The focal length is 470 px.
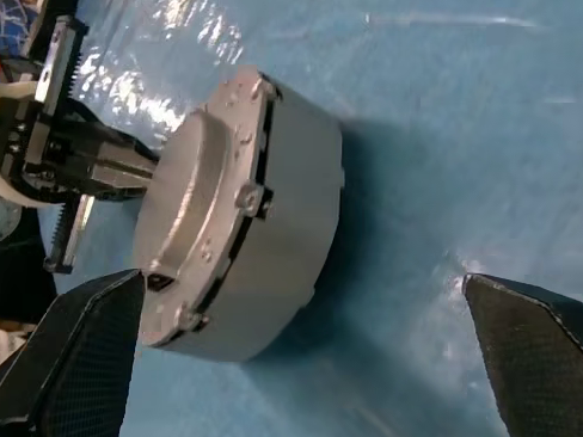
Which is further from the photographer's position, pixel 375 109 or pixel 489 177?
pixel 375 109

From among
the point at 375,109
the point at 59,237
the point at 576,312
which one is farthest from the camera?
the point at 59,237

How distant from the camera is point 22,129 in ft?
0.664

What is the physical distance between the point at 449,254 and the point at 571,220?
0.027 m

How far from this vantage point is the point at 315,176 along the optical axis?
0.128 metres

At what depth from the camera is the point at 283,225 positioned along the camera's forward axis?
0.120 meters

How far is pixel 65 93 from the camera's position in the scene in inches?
8.21

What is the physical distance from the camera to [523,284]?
9.1 centimetres

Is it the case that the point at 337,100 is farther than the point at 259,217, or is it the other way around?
the point at 337,100

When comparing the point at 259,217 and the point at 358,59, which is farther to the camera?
the point at 358,59

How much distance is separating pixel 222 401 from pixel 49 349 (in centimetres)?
11.8

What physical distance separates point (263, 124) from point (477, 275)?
0.204 ft

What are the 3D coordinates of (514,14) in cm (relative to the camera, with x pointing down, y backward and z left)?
(-5.3, -12.9, -5.7)

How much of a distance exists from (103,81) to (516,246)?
42.9cm

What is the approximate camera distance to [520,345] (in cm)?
8.3

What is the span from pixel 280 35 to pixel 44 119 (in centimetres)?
11.2

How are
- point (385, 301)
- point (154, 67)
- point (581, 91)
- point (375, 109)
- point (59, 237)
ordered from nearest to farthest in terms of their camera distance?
point (581, 91) → point (385, 301) → point (375, 109) → point (59, 237) → point (154, 67)

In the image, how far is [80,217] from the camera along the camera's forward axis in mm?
237

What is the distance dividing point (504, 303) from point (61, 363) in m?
0.075

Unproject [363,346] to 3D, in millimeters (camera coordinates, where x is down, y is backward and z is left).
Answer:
(36, -131, -20)

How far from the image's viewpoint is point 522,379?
0.083m

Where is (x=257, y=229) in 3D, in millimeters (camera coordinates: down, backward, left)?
(3, -116, 9)

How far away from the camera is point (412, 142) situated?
140mm
